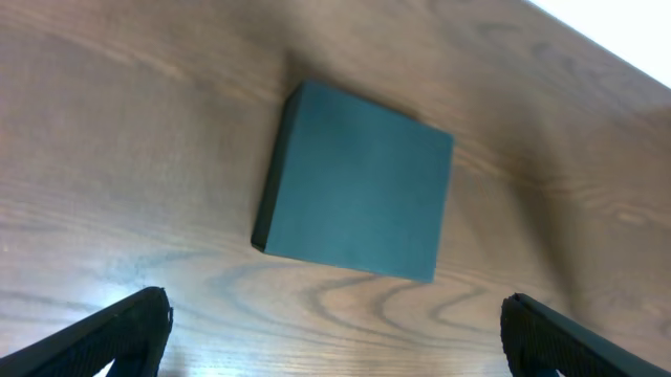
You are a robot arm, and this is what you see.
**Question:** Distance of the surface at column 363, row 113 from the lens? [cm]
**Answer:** 37.2 cm

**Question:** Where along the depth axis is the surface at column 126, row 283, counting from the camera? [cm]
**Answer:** 34.5 cm

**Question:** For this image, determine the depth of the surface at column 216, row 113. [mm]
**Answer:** 391 mm

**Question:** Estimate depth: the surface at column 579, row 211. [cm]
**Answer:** 64.3 cm

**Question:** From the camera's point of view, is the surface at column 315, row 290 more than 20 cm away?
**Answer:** yes

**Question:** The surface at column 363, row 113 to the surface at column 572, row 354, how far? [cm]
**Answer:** 32.7 cm

